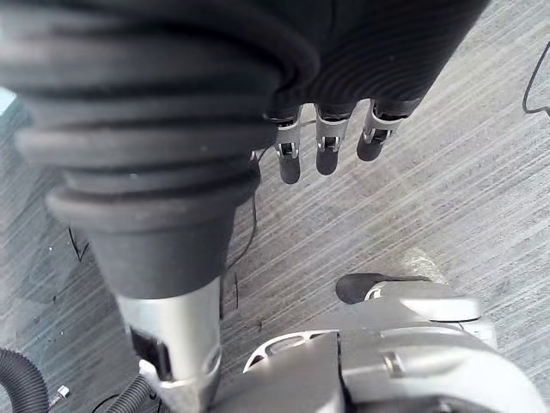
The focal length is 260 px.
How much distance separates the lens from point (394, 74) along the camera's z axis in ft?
0.293

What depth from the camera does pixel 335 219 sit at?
25.90 inches

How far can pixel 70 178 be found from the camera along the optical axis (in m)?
0.049

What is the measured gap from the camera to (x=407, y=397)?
86mm

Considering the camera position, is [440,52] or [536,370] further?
[536,370]

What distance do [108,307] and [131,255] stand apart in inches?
40.54

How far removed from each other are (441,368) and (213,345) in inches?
3.22

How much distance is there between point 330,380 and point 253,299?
2.161ft

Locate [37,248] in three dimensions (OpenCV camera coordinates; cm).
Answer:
(-99.8, 13.7, 112.8)

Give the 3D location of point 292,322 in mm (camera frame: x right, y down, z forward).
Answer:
(61, 266, 659)

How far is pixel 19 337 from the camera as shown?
41.29 inches

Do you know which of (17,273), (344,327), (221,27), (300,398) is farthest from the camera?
(17,273)

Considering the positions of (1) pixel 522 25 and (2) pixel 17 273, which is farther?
(2) pixel 17 273

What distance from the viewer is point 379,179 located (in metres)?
0.633

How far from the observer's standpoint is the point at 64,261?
1.038 meters

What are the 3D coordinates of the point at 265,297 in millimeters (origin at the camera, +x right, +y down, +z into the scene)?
(-9, 215, 696)

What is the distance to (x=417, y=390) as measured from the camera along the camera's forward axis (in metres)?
0.088

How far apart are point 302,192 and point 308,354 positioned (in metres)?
0.625

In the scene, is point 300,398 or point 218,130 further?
point 300,398

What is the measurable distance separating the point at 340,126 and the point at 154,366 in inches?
5.87

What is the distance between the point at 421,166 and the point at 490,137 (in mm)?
142

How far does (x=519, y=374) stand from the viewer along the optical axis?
9.8cm

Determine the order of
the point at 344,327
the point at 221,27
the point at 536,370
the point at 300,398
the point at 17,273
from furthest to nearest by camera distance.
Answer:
the point at 17,273
the point at 536,370
the point at 344,327
the point at 300,398
the point at 221,27
